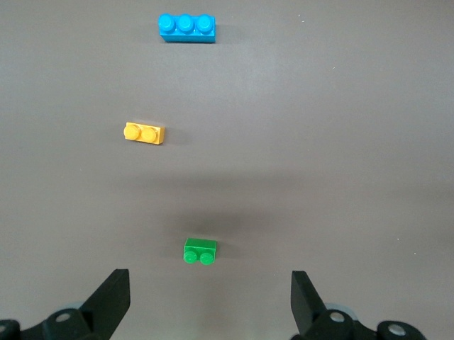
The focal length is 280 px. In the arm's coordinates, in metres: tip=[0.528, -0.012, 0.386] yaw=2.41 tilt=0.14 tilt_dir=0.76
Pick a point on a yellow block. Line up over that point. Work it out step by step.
Yellow block: pixel (139, 132)
Spot straight below the gripper: (226, 159)
Gap right in the picture: about -0.155 m
Gap up in the picture: about 0.059 m
Picture right, in the arm's axes = (cos(yaw), sin(yaw)) = (cos(2.41), sin(2.41)) = (-0.744, 0.668)
Picture up, in the arm's axes = (-sin(yaw), cos(yaw)) = (-0.668, -0.744)
Move = gap right * picture right + gap up * picture up = -0.155 * (-0.744, 0.668) + 0.059 * (-0.668, -0.744) = (0.076, -0.147) m
Goal = tip + move = (0.528, -0.012) + (0.076, -0.147) = (0.604, -0.159) m
Length of the move = sqrt(0.076^2 + (-0.147)^2) = 0.165 m
Lined up before moving (within 0.02 m)? 0.165 >= 0.02, so no
